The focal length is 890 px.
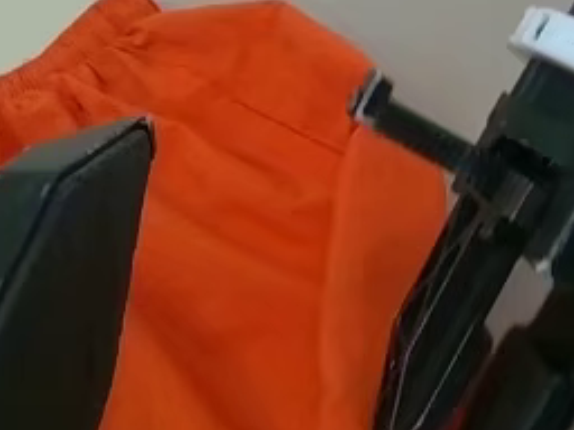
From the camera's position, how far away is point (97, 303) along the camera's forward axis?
0.289 feet

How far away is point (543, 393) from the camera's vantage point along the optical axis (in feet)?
0.694

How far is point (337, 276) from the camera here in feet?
1.006

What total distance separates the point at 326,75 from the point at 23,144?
14.5 centimetres

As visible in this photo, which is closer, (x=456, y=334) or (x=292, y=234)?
(x=456, y=334)

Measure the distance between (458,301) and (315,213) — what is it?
0.423 ft

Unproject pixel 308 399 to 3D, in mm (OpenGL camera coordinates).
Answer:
(7, -57, -286)

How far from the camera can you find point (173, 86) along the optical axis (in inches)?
16.45

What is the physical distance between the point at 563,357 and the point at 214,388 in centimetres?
12.4

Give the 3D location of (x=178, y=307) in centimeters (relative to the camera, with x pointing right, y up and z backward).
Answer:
(-3.7, -3.1, -31.9)

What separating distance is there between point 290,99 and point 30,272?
1.069 ft

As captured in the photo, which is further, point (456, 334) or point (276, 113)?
point (276, 113)

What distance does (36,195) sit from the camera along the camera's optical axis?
3.11 inches

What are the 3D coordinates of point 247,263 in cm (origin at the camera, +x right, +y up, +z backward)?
(-1.4, -1.7, -33.0)

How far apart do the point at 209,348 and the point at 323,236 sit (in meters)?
0.061

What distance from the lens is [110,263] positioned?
0.302 feet

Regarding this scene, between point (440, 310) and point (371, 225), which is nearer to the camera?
point (440, 310)

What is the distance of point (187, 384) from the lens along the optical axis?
297mm

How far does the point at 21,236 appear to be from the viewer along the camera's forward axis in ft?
0.243

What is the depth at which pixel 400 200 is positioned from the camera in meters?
0.322
